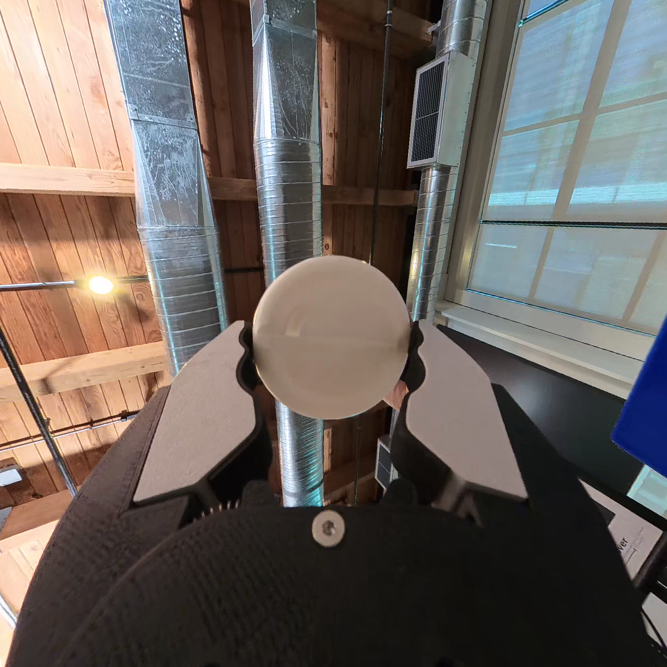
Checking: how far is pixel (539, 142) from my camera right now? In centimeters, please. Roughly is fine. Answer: Roughly 237 centimeters
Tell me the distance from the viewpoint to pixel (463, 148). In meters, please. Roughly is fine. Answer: Roughly 2.76 meters
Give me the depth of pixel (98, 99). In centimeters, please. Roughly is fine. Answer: Roughly 178 centimeters
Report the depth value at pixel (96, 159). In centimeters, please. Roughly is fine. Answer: Roughly 187 centimeters
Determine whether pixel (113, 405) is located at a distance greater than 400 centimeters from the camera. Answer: No
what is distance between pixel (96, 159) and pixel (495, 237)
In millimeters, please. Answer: Roughly 3353 millimeters
